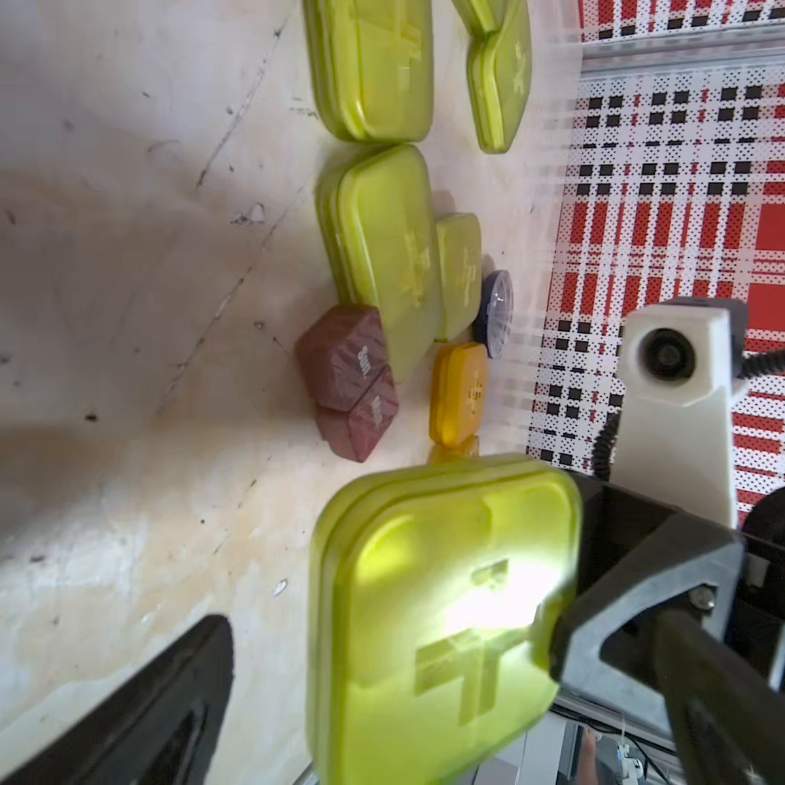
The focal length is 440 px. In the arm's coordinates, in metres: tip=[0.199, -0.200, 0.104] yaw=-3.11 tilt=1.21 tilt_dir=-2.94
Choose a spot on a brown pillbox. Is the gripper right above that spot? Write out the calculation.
Brown pillbox: pixel (352, 381)
Where the gripper would land: (437, 635)
Gap right in the image ~ 0.077 m (measured in the arm's xy plane; from this camera angle, the point appears left of the landing spot)
Gap up in the image ~ 0.025 m
Image right, in the arm's axes = (cos(yaw), sin(yaw)) = (cos(-3.11), sin(-3.11)) = (-1.000, -0.032)
Image up, in the arm's axes = (-sin(yaw), cos(yaw)) = (0.032, -1.000)
Move = gap right * image right + gap up * image up = 0.077 * (-1.000, -0.032) + 0.025 * (0.032, -1.000) = (-0.076, -0.027) m
New position = tip + move = (0.199, -0.200) + (-0.076, -0.027) = (0.123, -0.227) m
Length of the move = sqrt((-0.076)**2 + (-0.027)**2) = 0.081 m
Lined up (within 0.02 m)? 0.081 >= 0.02, so no
